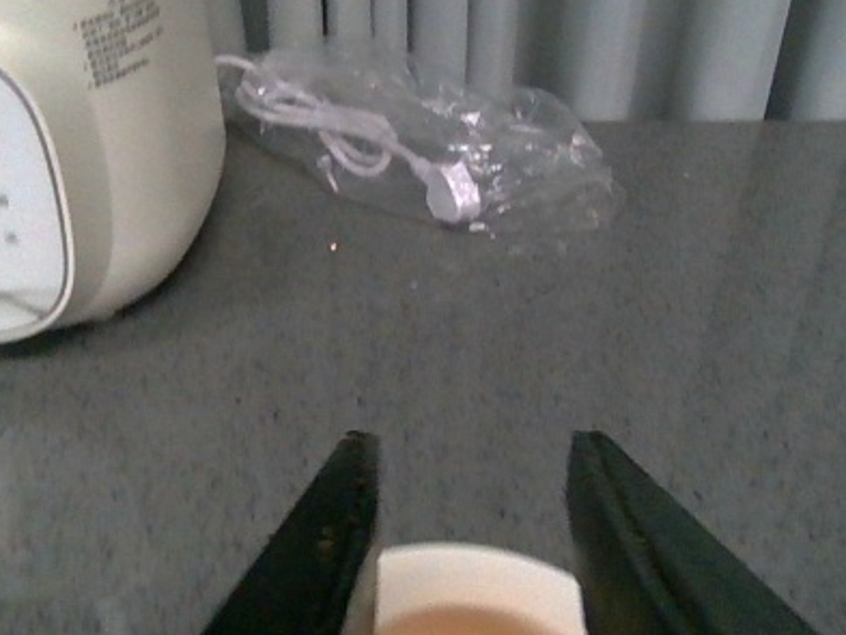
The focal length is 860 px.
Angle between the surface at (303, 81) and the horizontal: 40°
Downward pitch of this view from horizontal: 35°
